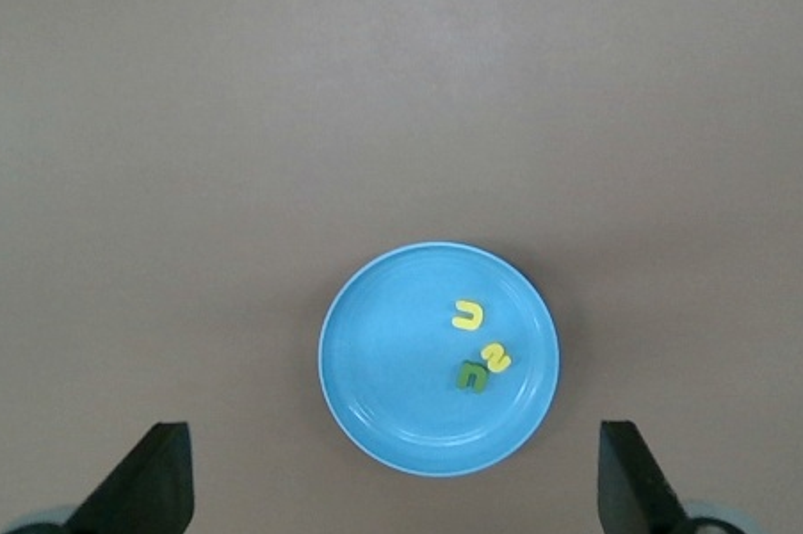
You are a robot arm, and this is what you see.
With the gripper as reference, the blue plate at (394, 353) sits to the left.
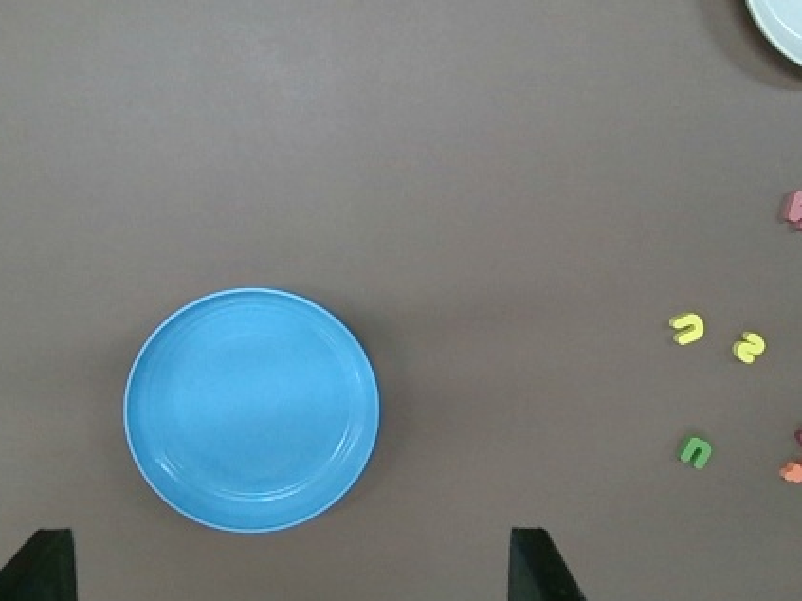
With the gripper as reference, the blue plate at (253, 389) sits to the left.
